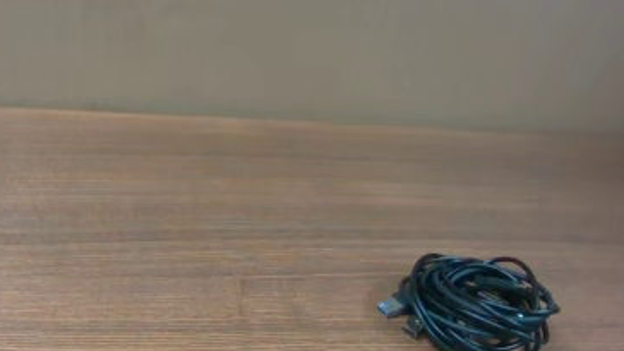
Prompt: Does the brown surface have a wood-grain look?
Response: Yes, the brown surface has a wood-grain pattern.

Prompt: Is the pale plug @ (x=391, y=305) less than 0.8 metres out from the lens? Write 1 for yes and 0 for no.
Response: 1

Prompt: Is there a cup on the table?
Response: No, there isn't.

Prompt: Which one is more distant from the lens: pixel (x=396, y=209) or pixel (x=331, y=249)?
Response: pixel (x=396, y=209)

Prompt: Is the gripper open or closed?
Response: The gripper can't be seen in this photo, so there's no telling whether it is open or closed.

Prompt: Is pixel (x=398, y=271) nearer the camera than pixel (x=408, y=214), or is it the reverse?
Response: pixel (x=398, y=271)

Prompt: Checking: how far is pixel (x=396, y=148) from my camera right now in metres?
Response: ~0.626 metres

